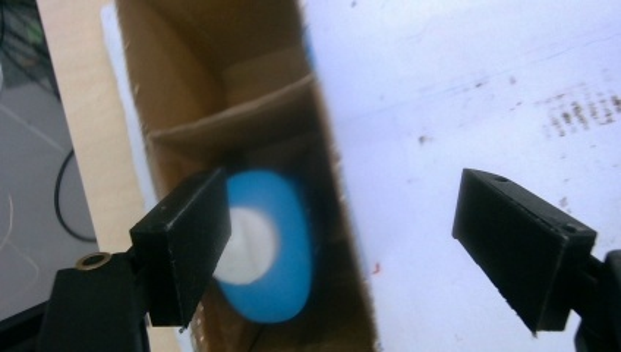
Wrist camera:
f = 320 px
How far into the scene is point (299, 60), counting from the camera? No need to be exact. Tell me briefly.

Around 32 cm.

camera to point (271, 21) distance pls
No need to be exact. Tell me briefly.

About 27 cm from the camera.

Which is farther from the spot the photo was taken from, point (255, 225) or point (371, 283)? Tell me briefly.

The more distant is point (371, 283).

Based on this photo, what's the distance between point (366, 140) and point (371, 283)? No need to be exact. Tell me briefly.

Somewhere around 14 cm.

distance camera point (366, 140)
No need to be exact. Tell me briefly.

32 cm or so.

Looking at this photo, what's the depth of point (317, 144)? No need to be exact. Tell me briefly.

Around 32 cm.

